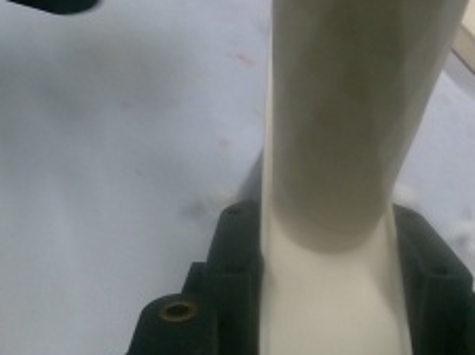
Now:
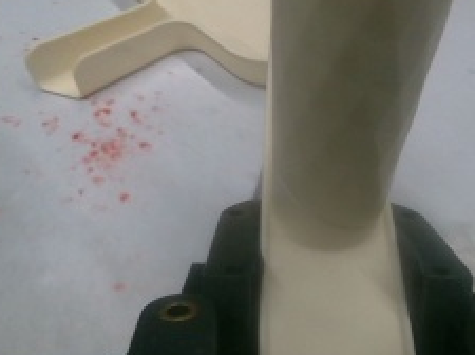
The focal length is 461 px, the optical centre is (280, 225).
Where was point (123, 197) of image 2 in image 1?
hidden
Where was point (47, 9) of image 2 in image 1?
out of view
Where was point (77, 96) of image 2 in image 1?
hidden
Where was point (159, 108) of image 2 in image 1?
hidden
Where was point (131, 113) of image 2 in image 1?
hidden
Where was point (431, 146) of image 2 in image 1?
out of view
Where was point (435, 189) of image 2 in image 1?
out of view
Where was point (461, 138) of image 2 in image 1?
out of view
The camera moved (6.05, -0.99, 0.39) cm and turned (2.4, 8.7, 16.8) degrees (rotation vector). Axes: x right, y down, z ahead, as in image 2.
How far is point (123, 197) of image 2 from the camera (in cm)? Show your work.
Match in image 1: hidden, so can't triangulate
Depth by eye ≈ 20.8 cm
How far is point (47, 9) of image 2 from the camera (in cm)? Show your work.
Match in image 1: out of view, so can't triangulate
Depth by eye ≈ 29.4 cm
